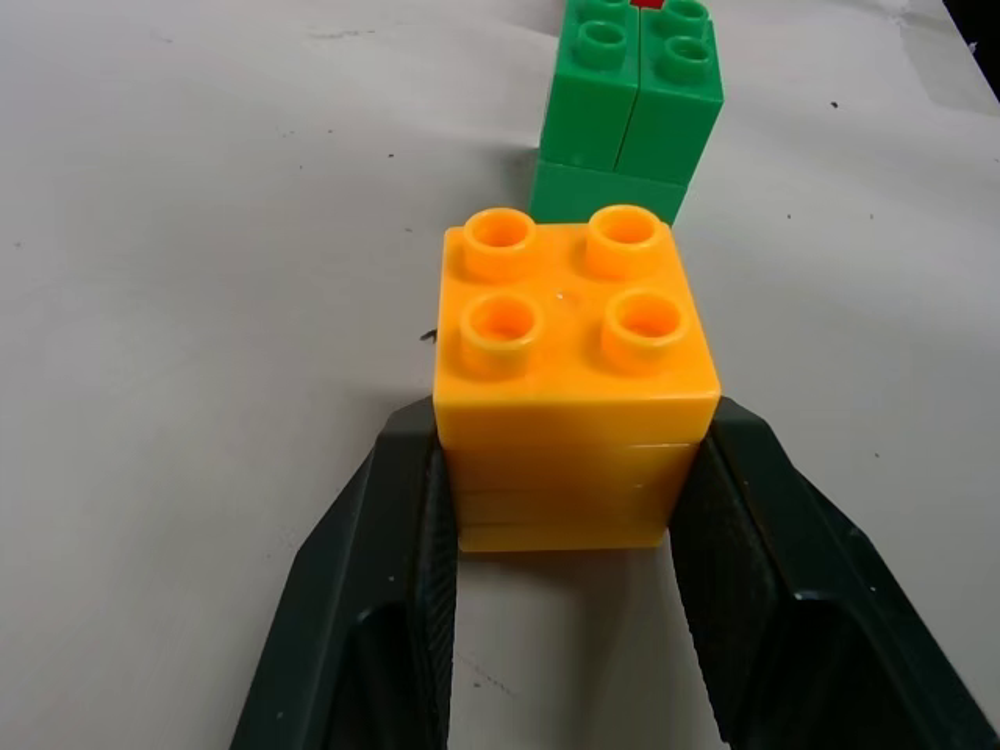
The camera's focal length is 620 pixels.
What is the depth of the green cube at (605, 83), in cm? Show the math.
Physical span ≈ 1.5 cm
Edge pixels: (554, 74), (636, 90)
Apparent span = sqrt((636 - 554)^2 + (90 - 74)^2) = 84 px
Distance = focal length * physical span / apparent span = 620 * 1.5 / 84 = 11.1 cm
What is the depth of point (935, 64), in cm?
22.9
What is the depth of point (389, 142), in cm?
16.1
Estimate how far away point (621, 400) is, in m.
0.069
